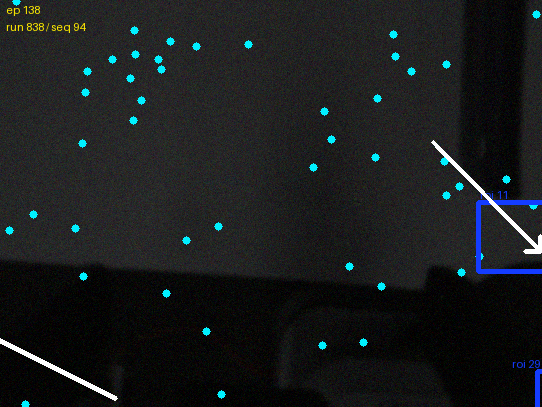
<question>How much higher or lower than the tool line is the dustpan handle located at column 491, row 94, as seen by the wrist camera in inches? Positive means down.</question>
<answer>-1.3</answer>
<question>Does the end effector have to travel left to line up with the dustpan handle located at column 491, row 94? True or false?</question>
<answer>False.</answer>
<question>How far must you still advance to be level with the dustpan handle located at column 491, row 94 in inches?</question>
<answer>5.9</answer>
